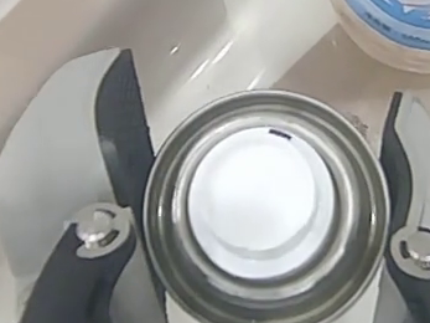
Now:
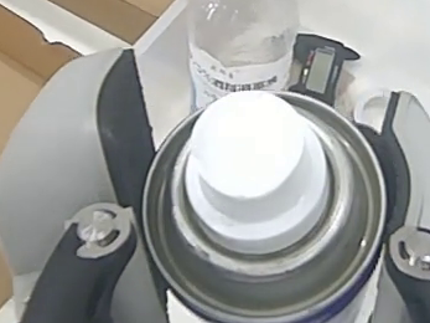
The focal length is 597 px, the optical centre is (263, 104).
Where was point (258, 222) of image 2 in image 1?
moved
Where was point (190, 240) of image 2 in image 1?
moved
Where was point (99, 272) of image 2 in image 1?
on the gripper
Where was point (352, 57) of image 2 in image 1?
out of view
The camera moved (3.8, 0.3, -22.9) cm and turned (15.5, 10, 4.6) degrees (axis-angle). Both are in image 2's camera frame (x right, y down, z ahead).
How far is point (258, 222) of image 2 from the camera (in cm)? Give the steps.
Same point in image 1: it moved, so can't triangulate
Depth by eye ≈ 10.1 cm
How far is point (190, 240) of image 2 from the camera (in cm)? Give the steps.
Same point in image 1: it moved, so can't triangulate
Depth by eye ≈ 10.5 cm
